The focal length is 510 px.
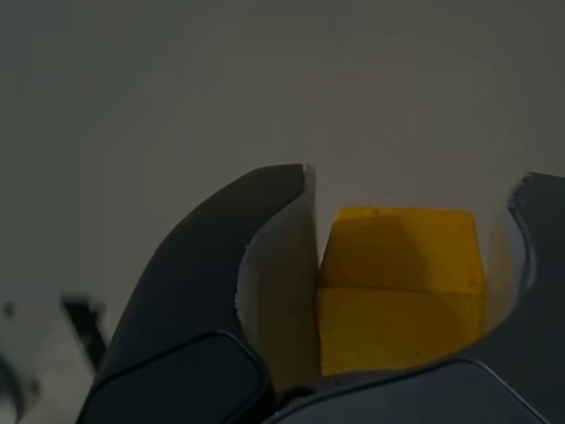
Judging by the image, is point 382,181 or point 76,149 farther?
point 76,149

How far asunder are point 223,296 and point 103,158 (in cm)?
18.8

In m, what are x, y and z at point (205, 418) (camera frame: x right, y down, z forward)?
(-0.010, 0.027, 0.067)

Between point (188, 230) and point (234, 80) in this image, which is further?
point (234, 80)

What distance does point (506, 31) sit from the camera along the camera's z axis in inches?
7.05

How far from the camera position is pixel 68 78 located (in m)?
0.233

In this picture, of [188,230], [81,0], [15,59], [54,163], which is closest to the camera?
[188,230]

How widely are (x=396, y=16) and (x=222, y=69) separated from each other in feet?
0.240

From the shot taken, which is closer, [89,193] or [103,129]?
[103,129]

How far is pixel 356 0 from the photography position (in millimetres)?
187

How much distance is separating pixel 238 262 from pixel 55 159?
0.660 feet

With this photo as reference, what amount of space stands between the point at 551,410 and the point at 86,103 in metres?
0.228

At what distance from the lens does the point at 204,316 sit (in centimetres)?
8.0

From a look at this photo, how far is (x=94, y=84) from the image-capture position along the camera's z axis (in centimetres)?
23.1

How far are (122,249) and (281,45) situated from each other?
141 millimetres

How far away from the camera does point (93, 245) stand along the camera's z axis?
0.917 feet

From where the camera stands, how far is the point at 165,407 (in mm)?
69

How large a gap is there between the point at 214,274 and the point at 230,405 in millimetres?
25

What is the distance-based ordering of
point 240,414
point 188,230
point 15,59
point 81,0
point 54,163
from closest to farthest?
point 240,414
point 188,230
point 81,0
point 15,59
point 54,163

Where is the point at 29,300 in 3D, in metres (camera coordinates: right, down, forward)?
(-0.151, 0.053, 0.313)

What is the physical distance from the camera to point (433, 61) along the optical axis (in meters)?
0.191

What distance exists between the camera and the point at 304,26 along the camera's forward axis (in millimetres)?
196

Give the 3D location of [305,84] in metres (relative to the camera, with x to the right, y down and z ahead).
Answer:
(0.010, -0.052, 0.207)
